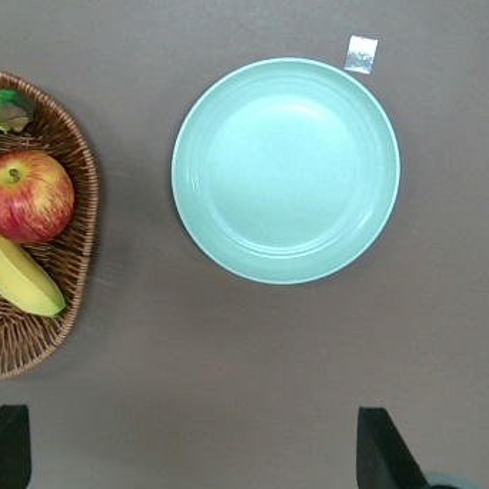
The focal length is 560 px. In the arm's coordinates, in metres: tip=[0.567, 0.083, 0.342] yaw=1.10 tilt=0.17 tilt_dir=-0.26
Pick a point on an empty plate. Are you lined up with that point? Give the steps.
Empty plate: pixel (286, 169)
Where the gripper would land: (204, 184)
Error right in the picture: about 0.074 m
Error up in the picture: about 0.011 m
Picture right, in the arm's axes = (cos(yaw), sin(yaw)) = (cos(1.10), sin(1.10)) = (0.454, 0.891)
Picture up, in the arm's axes = (-sin(yaw), cos(yaw)) = (-0.891, 0.454)
Move = error right * picture right + error up * picture up = 0.074 * (0.454, 0.891) + 0.011 * (-0.891, 0.454) = (0.024, 0.071) m
Target = tip + move = (0.567, 0.083) + (0.024, 0.071) = (0.591, 0.154) m
Length of the move = sqrt(0.024^2 + 0.071^2) = 0.075 m
Lined up (within 0.02 m)? 0.075 >= 0.02, so no
